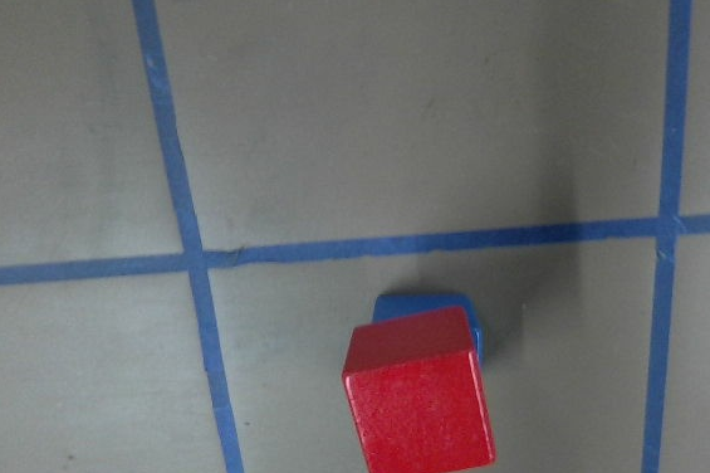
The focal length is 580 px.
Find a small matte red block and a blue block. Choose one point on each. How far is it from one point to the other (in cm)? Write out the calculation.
Small matte red block: at (411, 372), depth ≈ 21.1 cm
Blue block: at (391, 306), depth ≈ 28.9 cm
Offset in the image plane ≈ 2.4 cm
Depth offset = 28.9 − 21.1 = 7.8 cm
Total distance = √(offset in the image plane² + depth offset²) = √(2.4² + 7.8²) = 8.2 cm
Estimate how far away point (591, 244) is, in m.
0.29
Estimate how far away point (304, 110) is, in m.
0.27
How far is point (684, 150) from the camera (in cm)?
27.8
